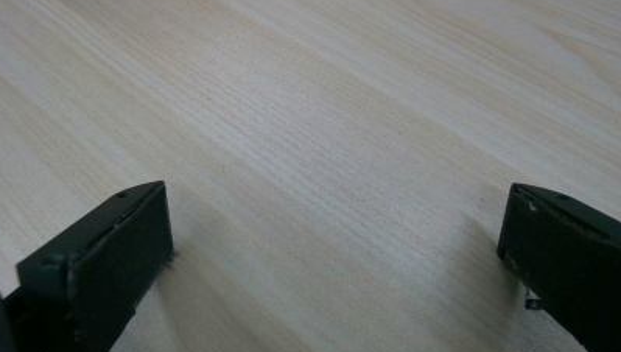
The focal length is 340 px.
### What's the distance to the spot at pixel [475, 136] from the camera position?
The spot at pixel [475, 136] sits about 14.0 cm away.

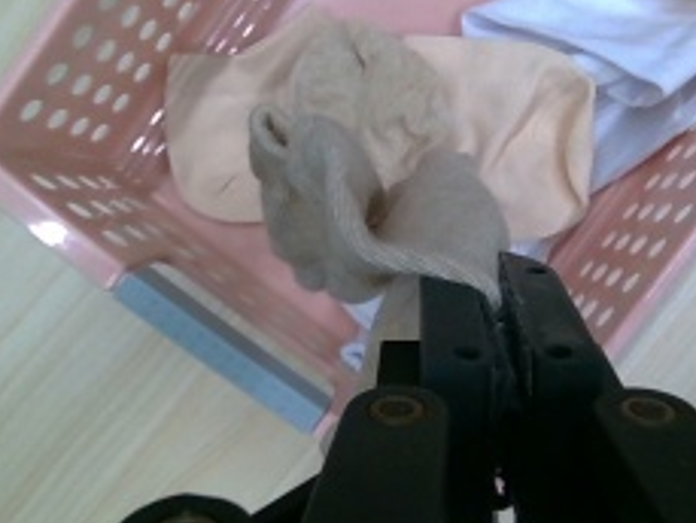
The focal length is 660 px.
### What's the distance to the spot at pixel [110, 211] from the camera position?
The spot at pixel [110, 211] sits about 25.4 cm away.

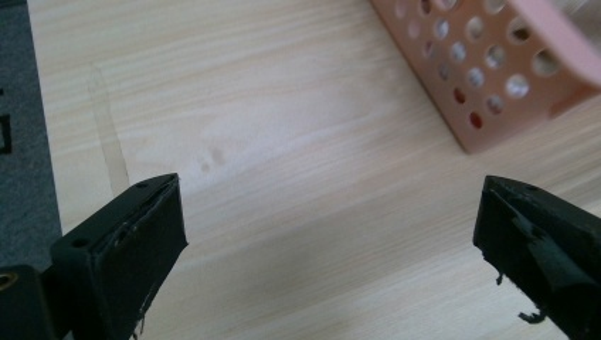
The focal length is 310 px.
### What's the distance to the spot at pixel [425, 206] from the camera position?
The spot at pixel [425, 206] sits about 16.1 cm away.

